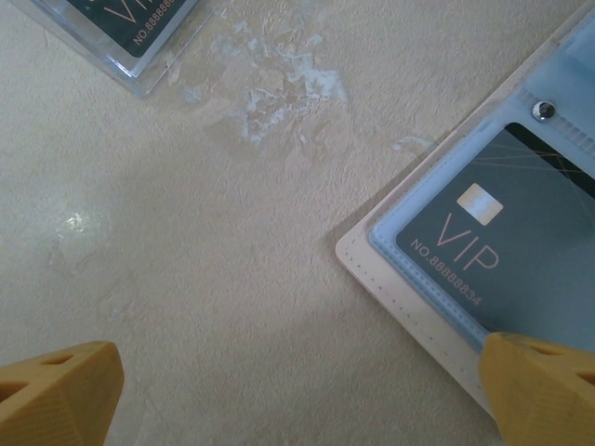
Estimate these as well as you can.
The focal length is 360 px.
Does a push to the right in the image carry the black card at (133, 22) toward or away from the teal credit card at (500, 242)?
toward
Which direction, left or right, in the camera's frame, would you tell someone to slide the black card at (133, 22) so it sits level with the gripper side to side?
right
